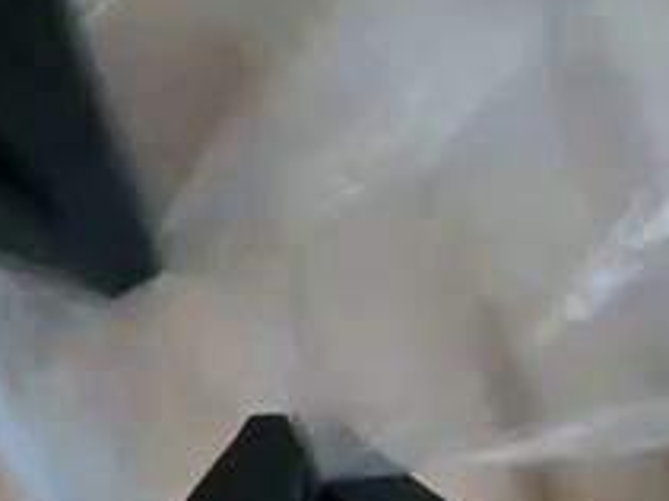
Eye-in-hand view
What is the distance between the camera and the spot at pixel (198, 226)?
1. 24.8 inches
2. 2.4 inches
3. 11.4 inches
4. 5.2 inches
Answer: 4
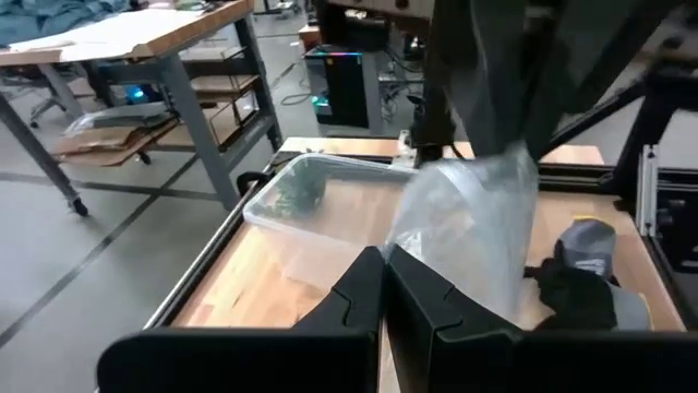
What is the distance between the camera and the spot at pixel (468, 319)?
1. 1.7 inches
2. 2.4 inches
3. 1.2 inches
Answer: 2
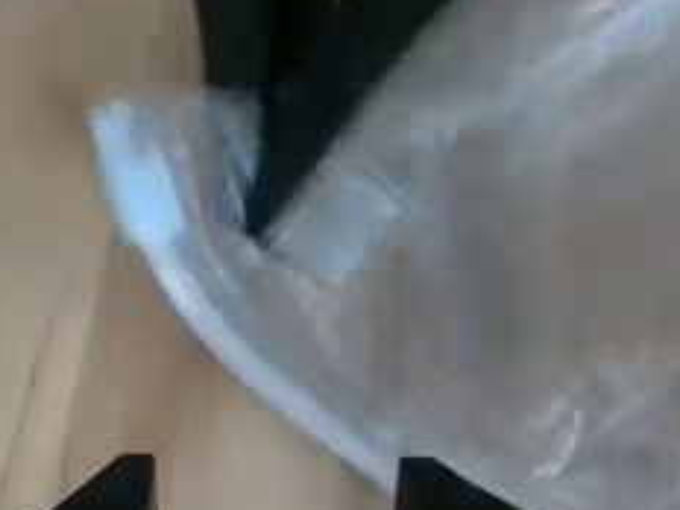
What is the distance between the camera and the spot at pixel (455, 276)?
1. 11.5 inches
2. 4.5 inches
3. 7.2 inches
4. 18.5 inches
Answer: 3
